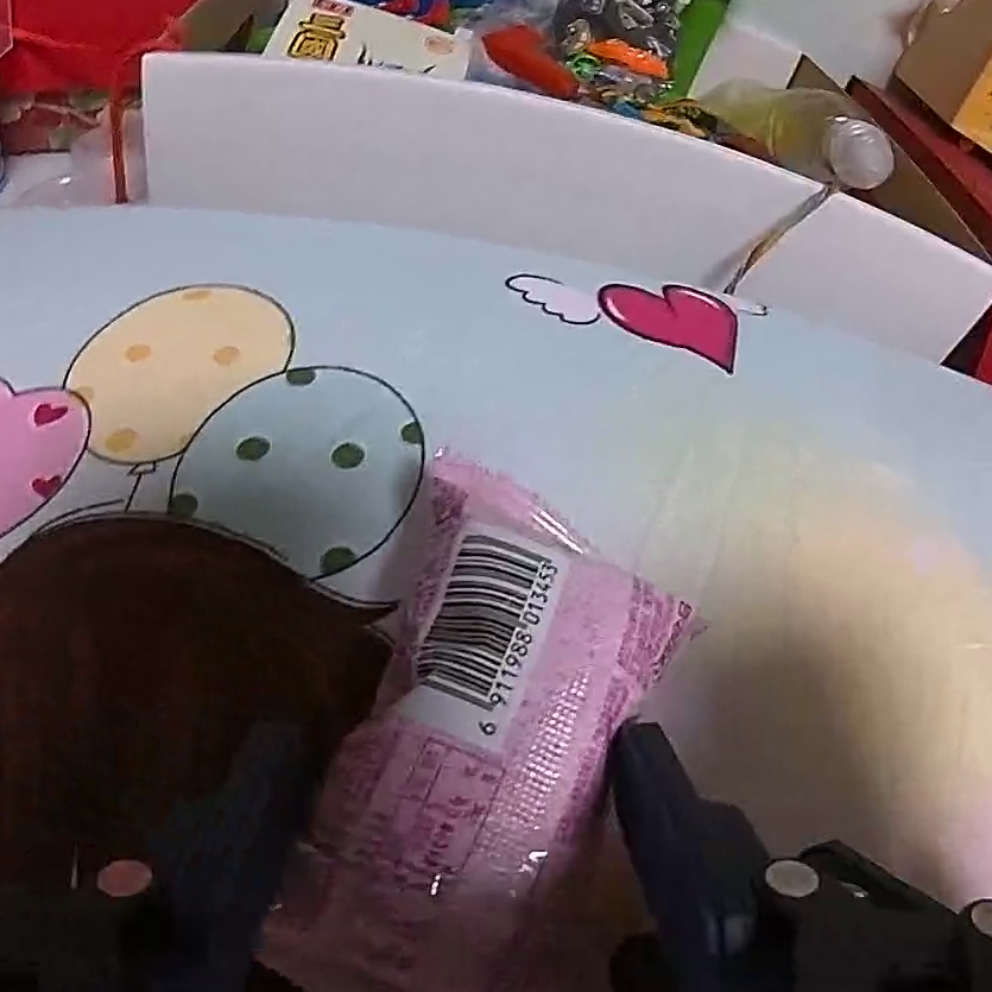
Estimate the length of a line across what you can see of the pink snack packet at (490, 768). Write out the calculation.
Actual size ≈ 4.0 cm
Opposite edges: (364, 723), (603, 809)
Size in pixels = sqrt((603 - 364)^2 + (809 - 723)^2) = 254 px
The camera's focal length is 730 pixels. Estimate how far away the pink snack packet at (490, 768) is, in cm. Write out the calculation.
Depth = focal length * actual size / size in pixels = 730 * 4.0 / 254 = 11.5 cm
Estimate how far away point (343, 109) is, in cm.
22.9
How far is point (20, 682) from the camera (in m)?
0.13
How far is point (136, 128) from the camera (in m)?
0.24
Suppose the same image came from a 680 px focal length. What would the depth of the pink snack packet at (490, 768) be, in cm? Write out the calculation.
Depth = focal length * actual size / size in pixels = 680 * 4.0 / 254 = 10.7 cm
